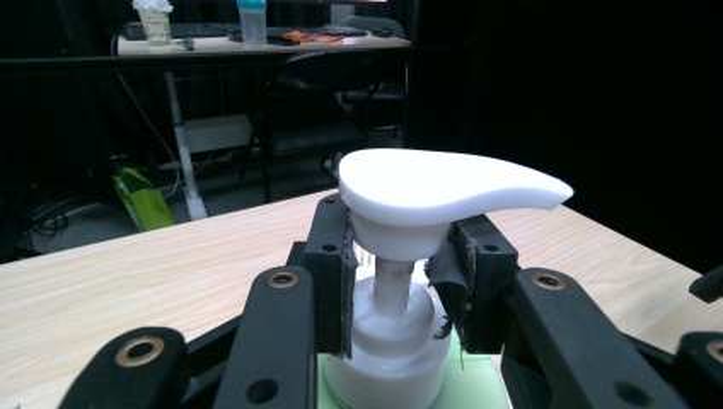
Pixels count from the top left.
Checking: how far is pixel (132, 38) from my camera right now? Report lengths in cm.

Approx. 123.3 centimeters

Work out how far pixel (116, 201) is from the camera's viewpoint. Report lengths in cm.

Approx. 145.2 centimeters

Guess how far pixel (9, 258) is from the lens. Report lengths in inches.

Approx. 50.6 inches

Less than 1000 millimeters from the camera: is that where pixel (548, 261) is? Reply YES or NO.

YES

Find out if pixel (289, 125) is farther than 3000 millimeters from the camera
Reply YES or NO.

NO

